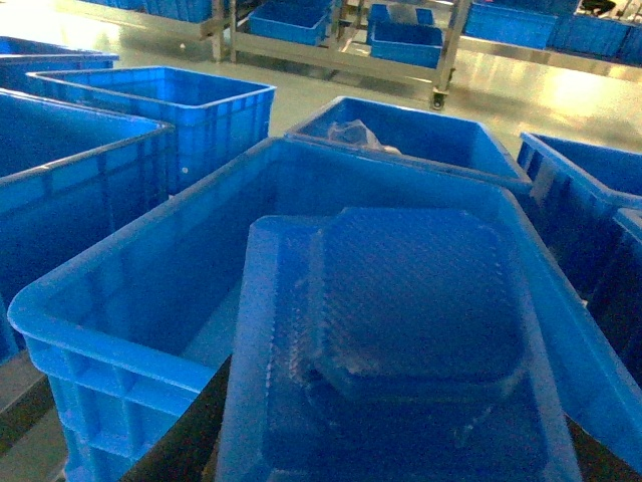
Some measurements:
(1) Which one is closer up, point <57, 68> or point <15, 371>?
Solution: point <15, 371>
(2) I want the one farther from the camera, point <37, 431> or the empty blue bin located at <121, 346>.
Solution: point <37, 431>
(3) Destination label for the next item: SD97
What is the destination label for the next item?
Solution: The destination label for the next item is SD97.
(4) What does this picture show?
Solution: It shows a smooth blue gripper or tool in front of an open blue bin, with more blue bins around and behind it.
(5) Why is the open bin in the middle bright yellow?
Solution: The open bin in the middle is blue, not yellow.
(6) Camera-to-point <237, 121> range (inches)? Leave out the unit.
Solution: 31.8
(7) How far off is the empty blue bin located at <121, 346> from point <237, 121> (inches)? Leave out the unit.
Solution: 27.7
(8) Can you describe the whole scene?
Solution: A smooth, rounded blue object, probably part of the gripper, fills the lower middle of the view, in front of an open blue bin. Other blue bins stand to the left, to the right and behind it. Further back there are metal frame bars and more blue containers.
